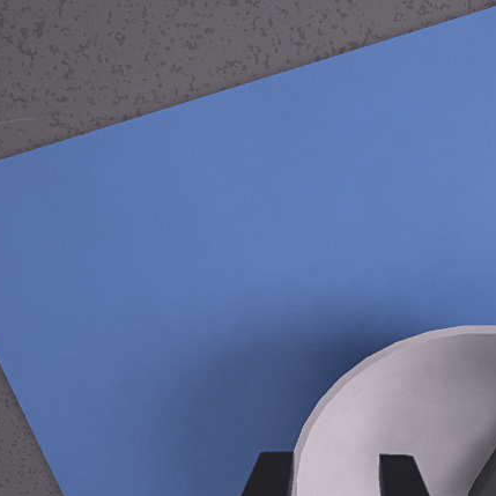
- Is the target, the bowl at (460, 430), left or right of where the fingers are?
= right
- Along the tool's pointing axis, how far past the tip is the bowl at (460, 430) (centimetres)? Digits only.
= 13.2
- can u tell if the spot at pixel (245, 238) is left or right of gripper
= left
- The spot at pixel (416, 445): nearer than 20 centimeters to the end effector's fingertips? Reply YES or NO.
= YES
- What's the approach-axis offset to the spot at pixel (245, 238) from the fingertips (centimetres)? Digits only.
= 13.6
- by how far is the spot at pixel (245, 238) above or below the gripper axis in the wrist cam image
In centimetres, please.
= up by 0.7
